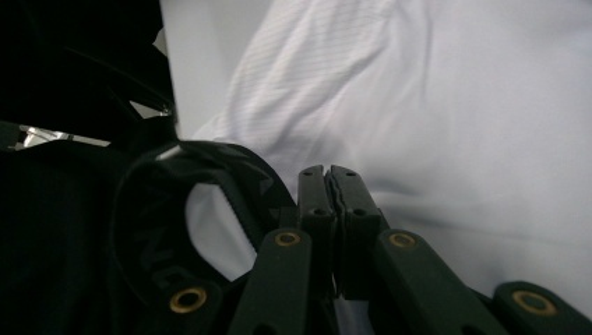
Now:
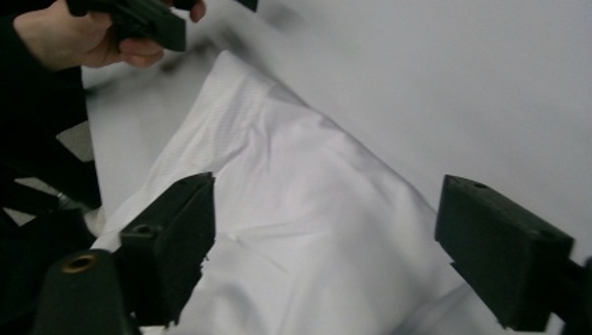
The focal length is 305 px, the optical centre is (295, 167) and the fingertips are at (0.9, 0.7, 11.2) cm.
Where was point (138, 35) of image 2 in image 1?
out of view
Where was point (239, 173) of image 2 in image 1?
[369, 100]
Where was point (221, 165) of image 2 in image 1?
[337, 86]
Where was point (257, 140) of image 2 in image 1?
[406, 36]
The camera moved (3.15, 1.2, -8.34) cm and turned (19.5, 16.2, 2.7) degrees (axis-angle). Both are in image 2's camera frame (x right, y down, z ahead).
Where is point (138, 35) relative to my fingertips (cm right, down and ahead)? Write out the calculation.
In image 1: out of view, so can't triangulate
Estimated depth ≈ 26.3 cm
Right of the camera ≈ -13.7 cm
Down from the camera ≈ -11.5 cm
From the fingertips = (right, down, depth) - fingertips = (-13.7, -11.5, 26.3) - (0.9, 0.7, 11.2) = (-14.6, -12.2, 15.1) cm
Between the fingers? no
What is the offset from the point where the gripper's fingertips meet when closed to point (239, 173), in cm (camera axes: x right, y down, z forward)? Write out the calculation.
In image 1: (369, 100)
Lens distortion: small
With the camera's turn undone = (369, 100) rotated by (-19.5, -16.2, -2.7) degrees = (279, 205)
Disparity in x = 279 - 239 = 40 px
Pixels from centre = 279 - 295 = -16 px
Depth = (focal length × move right - pixels from centre × move ahead) / disparity = (305 × 3.15 - (-16) × (-8.34)) / 40 = (960.75 - 133.44) / 40 = 827.31 / 40 = 20.7 cm
Right of the camera = (x - centre x) × depth / focal length = (239 - 295) × 20.7 / 305 = -3.8 cm
Down from the camera = (y - centre y) × depth / focal length = (173 - 167) × 20.7 / 305 = 0.4 cm
From the fingertips = (right, down, depth) - fingertips = (-3.8, 0.4, 20.7) - (0.9, 0.7, 11.2) = (-4.7, -0.3, 9.5) cm
Between the fingers? no
